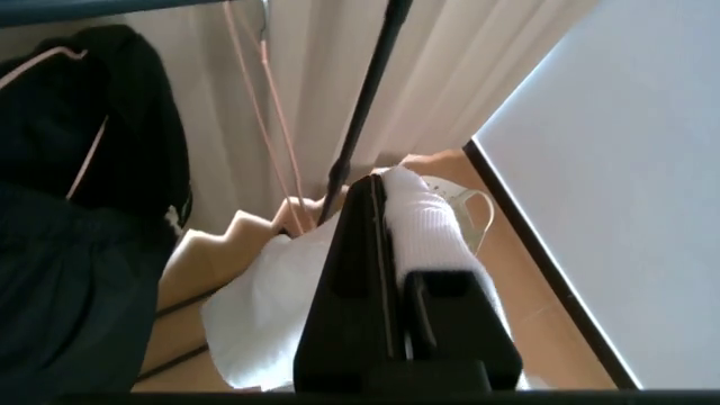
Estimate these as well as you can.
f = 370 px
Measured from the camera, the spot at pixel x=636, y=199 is 1.1 m away.
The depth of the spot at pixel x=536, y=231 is 1.5 m.
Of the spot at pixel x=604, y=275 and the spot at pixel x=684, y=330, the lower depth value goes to the spot at pixel x=684, y=330.
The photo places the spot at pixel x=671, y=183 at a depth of 1.0 m.
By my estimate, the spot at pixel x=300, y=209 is 1.5 m from the camera.
